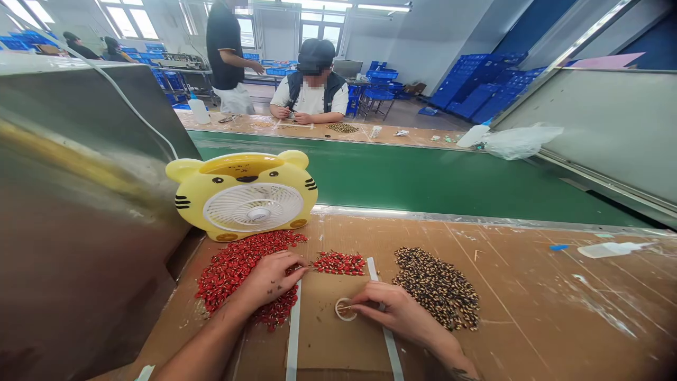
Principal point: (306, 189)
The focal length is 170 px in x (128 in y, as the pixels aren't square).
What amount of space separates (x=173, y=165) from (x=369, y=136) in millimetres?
1041

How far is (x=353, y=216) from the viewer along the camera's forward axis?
0.50 metres

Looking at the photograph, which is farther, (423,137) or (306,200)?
(423,137)

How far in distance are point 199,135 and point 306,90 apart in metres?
0.81

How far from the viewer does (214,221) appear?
12.44 inches

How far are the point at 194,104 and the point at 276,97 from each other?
57.9 centimetres

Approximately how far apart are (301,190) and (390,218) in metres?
0.34

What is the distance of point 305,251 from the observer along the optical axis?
0.40 meters

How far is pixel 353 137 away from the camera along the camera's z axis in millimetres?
1005

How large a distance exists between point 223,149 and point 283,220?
2.097 feet

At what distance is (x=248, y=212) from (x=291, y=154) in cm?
16.4

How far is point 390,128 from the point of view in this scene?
1.10 metres

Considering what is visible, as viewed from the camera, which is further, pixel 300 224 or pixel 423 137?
pixel 423 137

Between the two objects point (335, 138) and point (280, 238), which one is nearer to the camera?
point (280, 238)

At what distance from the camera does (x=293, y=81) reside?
1.10 metres

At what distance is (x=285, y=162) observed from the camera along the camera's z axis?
0.26 meters

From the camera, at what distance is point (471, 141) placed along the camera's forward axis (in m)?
1.01

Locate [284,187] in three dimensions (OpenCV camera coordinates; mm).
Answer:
(-39, -5, 294)

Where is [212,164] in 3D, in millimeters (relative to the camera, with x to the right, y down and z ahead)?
(-132, -46, 232)

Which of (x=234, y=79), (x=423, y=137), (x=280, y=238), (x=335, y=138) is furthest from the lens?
(x=234, y=79)

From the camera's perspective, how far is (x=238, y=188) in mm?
266

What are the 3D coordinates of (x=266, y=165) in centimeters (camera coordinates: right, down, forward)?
(-5.9, -4.7, 24.9)

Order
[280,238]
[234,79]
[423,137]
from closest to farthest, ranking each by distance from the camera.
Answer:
[280,238]
[423,137]
[234,79]
